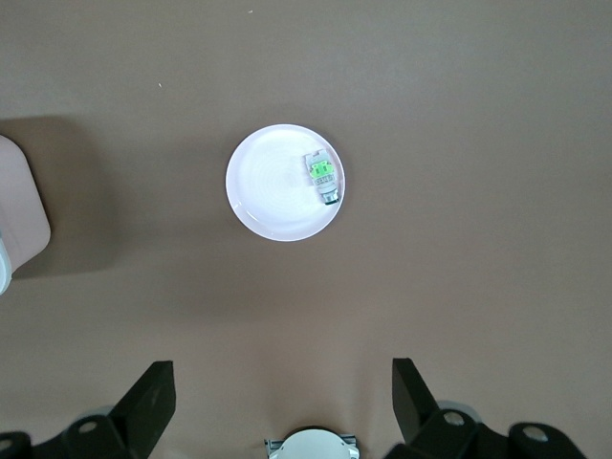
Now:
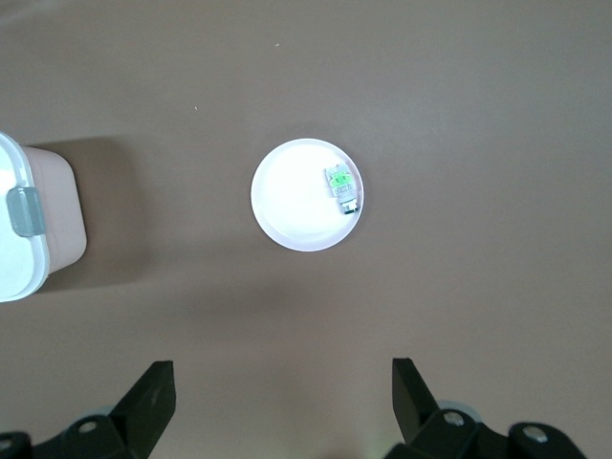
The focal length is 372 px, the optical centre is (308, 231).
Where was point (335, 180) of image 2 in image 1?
[315, 170]
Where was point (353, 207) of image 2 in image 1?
[334, 197]
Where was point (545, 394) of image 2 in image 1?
[505, 366]
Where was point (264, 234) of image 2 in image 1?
[240, 223]
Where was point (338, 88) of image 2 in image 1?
[320, 66]
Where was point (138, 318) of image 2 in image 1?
[114, 304]
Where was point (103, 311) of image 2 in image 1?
[77, 297]
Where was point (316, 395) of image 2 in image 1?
[294, 370]
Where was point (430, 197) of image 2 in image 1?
[413, 186]
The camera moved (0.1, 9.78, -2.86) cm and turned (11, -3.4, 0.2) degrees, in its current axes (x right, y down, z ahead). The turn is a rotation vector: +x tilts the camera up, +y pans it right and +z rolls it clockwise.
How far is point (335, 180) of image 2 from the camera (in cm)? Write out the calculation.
In image 1: (315, 170)
Lens distortion: small
With the camera's turn undone = (315, 170) rotated by (-11, 3.4, -0.2) degrees = (337, 242)
Shift in y = 242 - 180 = 62 px
Pixels from centre = 242 - 231 = 11 px
Depth = (focal length * move down - pixels from centre * move ahead) / shift = (372 * 9.78 - 11 * (-2.86)) / 62 = (3638.16 - (-31.46)) / 62 = 3669.62 / 62 = 59.2 cm
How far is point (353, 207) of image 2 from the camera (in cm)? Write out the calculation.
In image 1: (334, 197)
Lens distortion: small
With the camera's turn undone = (334, 197) rotated by (-11, 3.4, -0.2) degrees = (356, 269)
Shift in y = 269 - 207 = 62 px
Pixels from centre = 269 - 231 = 38 px
Depth = (focal length * move down - pixels from centre * move ahead) / shift = (372 * 9.78 - 38 * (-2.86)) / 62 = (3638.16 - (-108.68)) / 62 = 3746.84 / 62 = 60.4 cm
